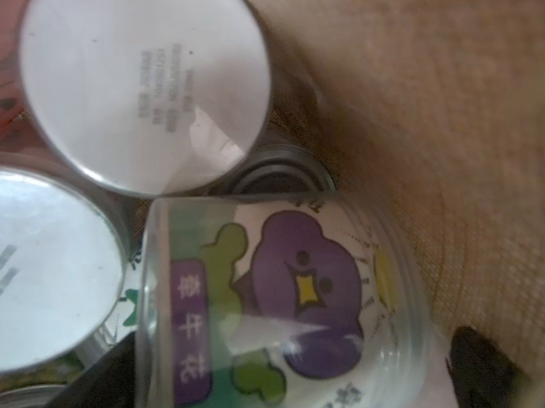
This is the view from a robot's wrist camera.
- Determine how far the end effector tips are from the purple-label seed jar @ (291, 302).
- The purple-label seed jar @ (291, 302) is located 0.9 in from the end effector's fingertips.
